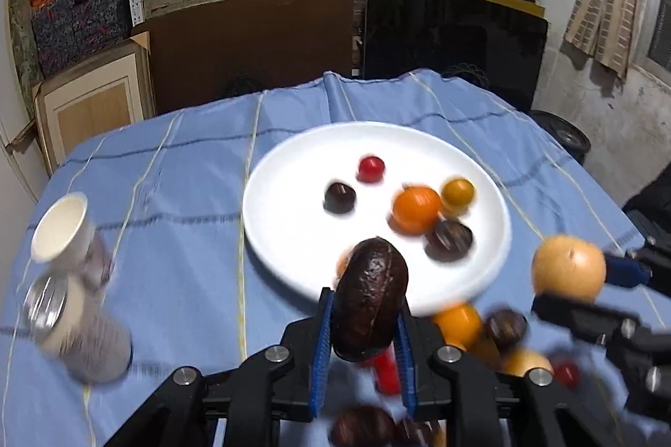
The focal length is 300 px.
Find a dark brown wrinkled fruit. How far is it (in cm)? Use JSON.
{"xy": [372, 286], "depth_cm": 9.7}
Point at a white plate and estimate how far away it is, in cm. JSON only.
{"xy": [301, 241], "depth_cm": 27.1}
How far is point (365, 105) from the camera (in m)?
0.471
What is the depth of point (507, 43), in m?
1.141
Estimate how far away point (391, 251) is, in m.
0.110
